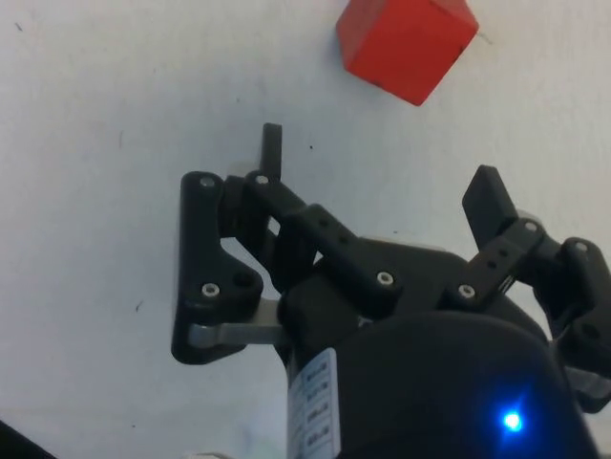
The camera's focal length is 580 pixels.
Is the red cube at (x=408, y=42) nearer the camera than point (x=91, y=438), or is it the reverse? The red cube at (x=408, y=42)
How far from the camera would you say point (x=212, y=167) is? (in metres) 0.393 metres
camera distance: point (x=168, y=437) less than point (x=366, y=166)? No
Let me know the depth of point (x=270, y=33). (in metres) 0.328 metres
